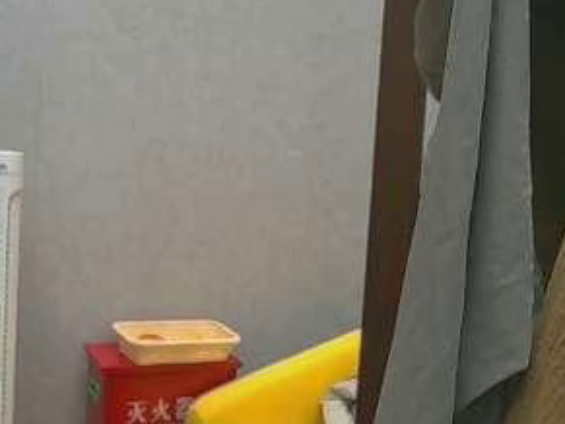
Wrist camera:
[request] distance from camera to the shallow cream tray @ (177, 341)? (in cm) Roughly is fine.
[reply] 147 cm
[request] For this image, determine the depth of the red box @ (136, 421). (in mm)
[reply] 1461 mm
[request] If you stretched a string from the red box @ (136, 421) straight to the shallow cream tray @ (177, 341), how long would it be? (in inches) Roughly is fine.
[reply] 7 in
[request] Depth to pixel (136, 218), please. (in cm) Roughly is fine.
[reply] 150 cm
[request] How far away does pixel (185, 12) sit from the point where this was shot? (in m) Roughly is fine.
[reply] 1.48 m
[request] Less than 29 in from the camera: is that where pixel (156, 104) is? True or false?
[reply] False
